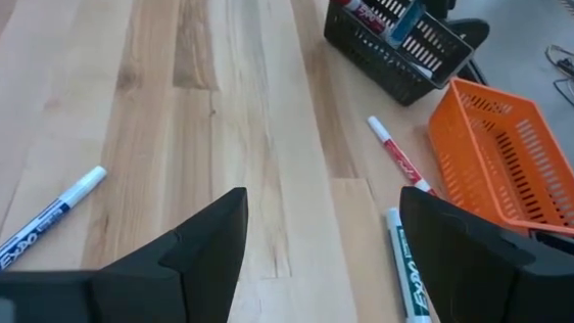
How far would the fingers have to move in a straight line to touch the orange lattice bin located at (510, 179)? 330 mm
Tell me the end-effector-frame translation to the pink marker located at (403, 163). right 95 mm / down 74 mm / forward 191 mm
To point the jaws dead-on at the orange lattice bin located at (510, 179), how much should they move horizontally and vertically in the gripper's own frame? right 222 mm / down 106 mm
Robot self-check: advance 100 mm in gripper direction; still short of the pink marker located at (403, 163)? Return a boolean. true
